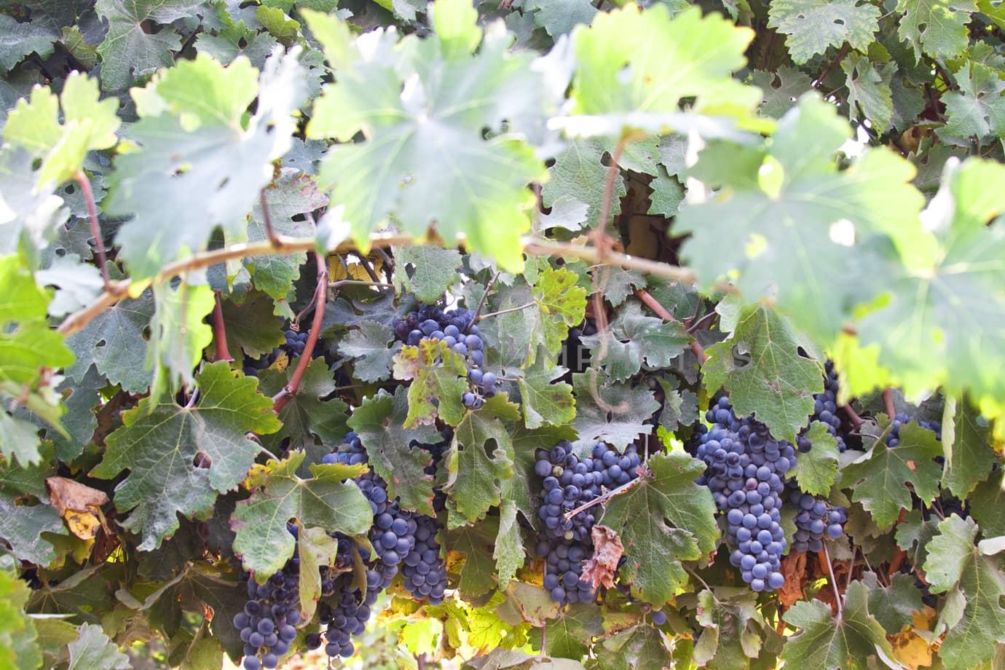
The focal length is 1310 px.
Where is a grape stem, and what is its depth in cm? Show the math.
Location: (312, 335)
Edge pixels: (277, 412), (326, 261)
Span in pixels = √((326 − 277)² + (412 − 261)²) = 159 px
Actual span ≈ 12.7 cm
Depth = focal length × actual span ÷ span in pixels = 1310 × 12.7 ÷ 159 = 104.6 cm
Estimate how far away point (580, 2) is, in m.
1.160
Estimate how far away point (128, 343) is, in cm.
100.8
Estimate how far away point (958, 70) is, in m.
1.227
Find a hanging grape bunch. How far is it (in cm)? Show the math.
Location: (456, 342)
Edge pixels: (419, 309), (497, 392)
Span in pixels = √((497 − 419)² + (392 − 309)²) = 114 px
Actual span ≈ 9.2 cm
Depth = focal length × actual span ÷ span in pixels = 1310 × 9.2 ÷ 114 = 105.7 cm
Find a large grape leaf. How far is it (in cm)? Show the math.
Location: (430, 130)
Edge pixels: (316, 14), (518, 268)
Span in pixels = √((518 − 316)² + (268 − 14)²) = 325 px
Actual span ≈ 17.1 cm
Depth = focal length × actual span ÷ span in pixels = 1310 × 17.1 ÷ 325 = 68.9 cm
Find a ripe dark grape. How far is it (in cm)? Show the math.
Location: (747, 490)
Edge pixels: (724, 397), (770, 590)
Span in pixels = √((770 − 724)² + (590 − 397)²) = 198 px
Actual span ≈ 16.0 cm
Depth = focal length × actual span ÷ span in pixels = 1310 × 16.0 ÷ 198 = 105.9 cm
